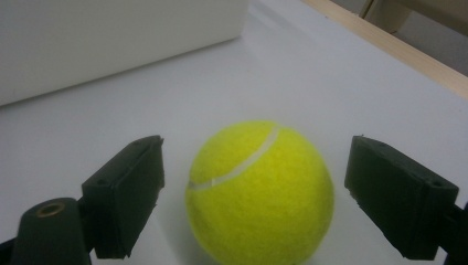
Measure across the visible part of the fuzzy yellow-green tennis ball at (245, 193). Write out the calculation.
Real size ≈ 5.9 cm
Edges: (185, 193), (332, 193)
Size in the image = 332 - 185 = 147 px
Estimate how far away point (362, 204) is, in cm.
9.0
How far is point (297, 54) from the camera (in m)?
0.246
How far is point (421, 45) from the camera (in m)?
1.643
